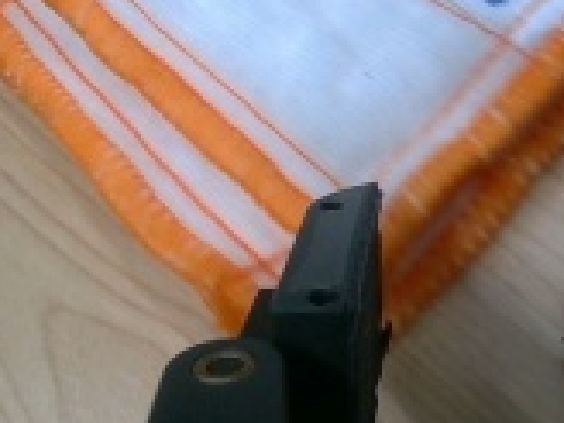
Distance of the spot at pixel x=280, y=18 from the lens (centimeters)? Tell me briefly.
About 12.9 cm.
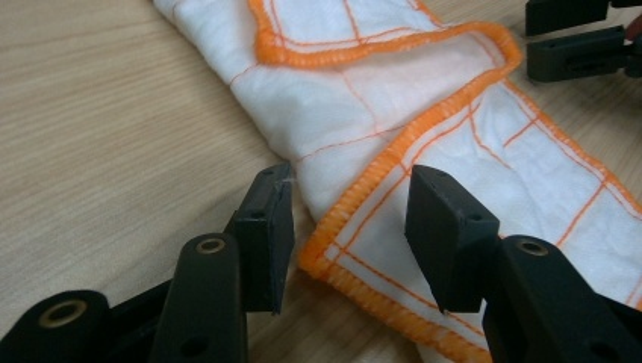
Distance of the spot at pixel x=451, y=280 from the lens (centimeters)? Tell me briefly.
About 7.4 cm.
